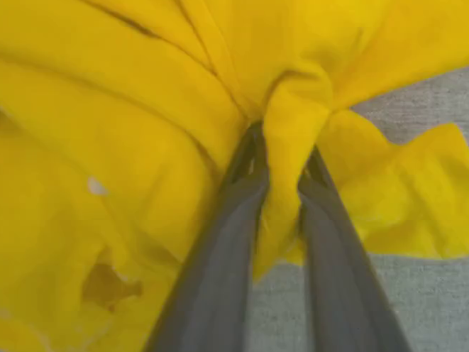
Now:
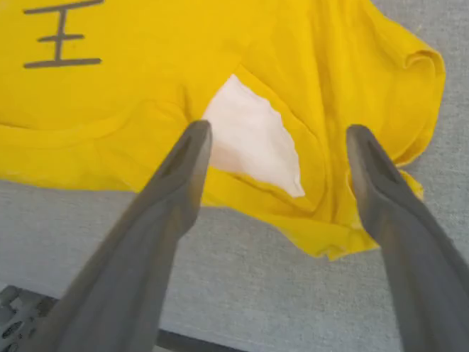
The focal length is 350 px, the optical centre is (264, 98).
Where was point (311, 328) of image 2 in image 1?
out of view
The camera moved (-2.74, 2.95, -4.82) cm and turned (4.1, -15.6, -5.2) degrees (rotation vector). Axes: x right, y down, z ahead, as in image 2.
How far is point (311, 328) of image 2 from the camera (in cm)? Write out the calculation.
Match in image 1: out of view, so can't triangulate
Depth by eye ≈ 15.3 cm
